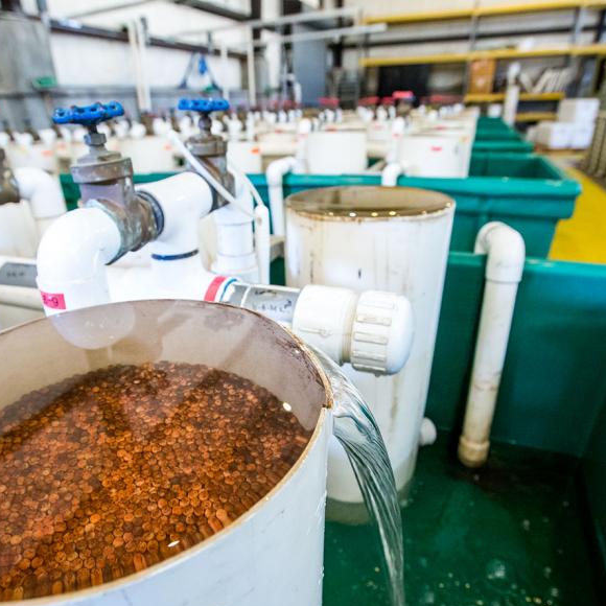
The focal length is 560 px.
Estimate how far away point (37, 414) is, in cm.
52.9
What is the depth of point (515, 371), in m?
1.06
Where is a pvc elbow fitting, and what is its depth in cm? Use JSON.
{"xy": [77, 259], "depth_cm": 54.9}
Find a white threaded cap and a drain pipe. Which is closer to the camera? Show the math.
White threaded cap: pixel (381, 332), depth: about 59.6 cm
Drain pipe: pixel (490, 336), depth: about 95.1 cm
Compare the depths: 59.6 < 95.1
Answer: white threaded cap
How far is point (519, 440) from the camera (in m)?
1.12
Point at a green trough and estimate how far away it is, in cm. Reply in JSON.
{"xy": [474, 194], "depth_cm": 126.5}
